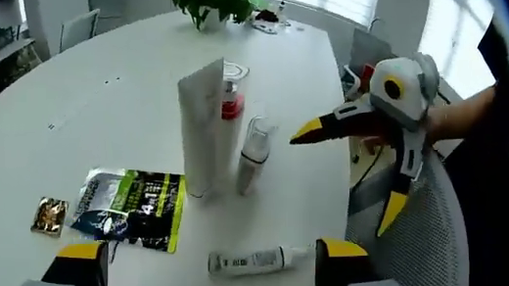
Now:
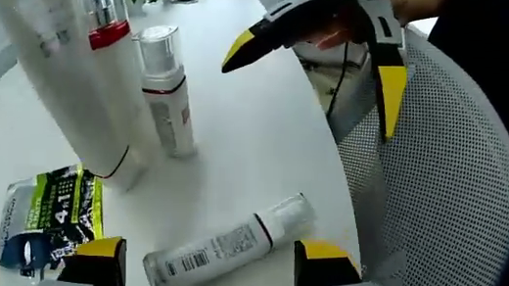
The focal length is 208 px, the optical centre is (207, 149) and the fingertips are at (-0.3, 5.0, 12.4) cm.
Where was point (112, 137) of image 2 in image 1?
[213, 173]
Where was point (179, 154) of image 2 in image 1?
[245, 193]
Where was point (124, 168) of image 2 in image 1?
[209, 193]
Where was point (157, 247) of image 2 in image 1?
[214, 248]
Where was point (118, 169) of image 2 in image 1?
[205, 192]
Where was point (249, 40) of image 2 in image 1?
[316, 128]
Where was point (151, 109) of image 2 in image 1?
[241, 163]
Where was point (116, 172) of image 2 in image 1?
[203, 194]
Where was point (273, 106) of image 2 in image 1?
[316, 174]
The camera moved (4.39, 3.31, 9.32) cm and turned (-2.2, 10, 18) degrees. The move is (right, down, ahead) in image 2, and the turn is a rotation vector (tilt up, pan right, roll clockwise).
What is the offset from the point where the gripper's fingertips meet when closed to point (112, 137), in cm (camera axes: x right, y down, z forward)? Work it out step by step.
Match in image 1: (213, 173)
Lens distortion: too large to triangulate
Depth ≈ 14.6 cm
Right of the camera ≈ -7.3 cm
Down from the camera ≈ -0.9 cm
Offset = (right, down, depth) - fingertips = (-7.3, -0.9, 14.6) - (-0.3, 5.0, 12.4) = (-7.0, -5.9, 2.2) cm
Between the fingers? no
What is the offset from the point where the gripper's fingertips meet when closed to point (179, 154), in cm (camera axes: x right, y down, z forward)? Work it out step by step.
Match in image 1: (245, 193)
Lens distortion: small
Without the rotation = (245, 193) rotated by (2.2, -10, -18) degrees = (219, 176)
Disparity in x = 219 - 179 = 40 px
Pixels from centre = 219 - 207 = 12 px
Depth = (focal length * move right - pixels from centre * move ahead) / disparity = (208 * 4.39 - 12 * 9.32) / 40 = (913.12 - 111.84) / 40 = 801.28 / 40 = 20.0 cm
Right of the camera = (x - centre x) * depth / focal length = (179 - 207) * 20.0 / 208 = -2.7 cm
Down from the camera = (y - centre y) * depth / focal length = (154 - 149) * 20.0 / 208 = 0.5 cm
Offset = (right, down, depth) - fingertips = (-2.7, 0.5, 20.0) - (-0.3, 5.0, 12.4) = (-2.4, -4.5, 7.6) cm
Between the fingers? no
